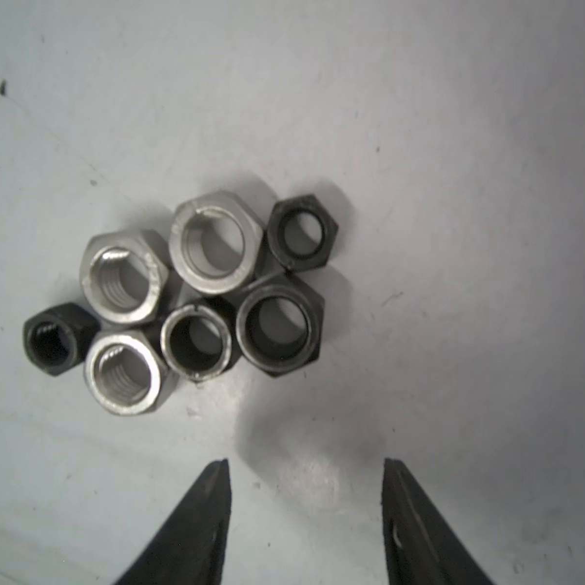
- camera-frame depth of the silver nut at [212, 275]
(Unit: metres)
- It's roughly 0.090 m from the lens.
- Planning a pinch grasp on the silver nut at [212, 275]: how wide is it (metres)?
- I'd say 0.024 m.
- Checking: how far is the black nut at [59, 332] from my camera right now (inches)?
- Estimated at 4.0 in.
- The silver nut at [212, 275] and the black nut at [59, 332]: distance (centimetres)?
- I'd say 5.4 cm.
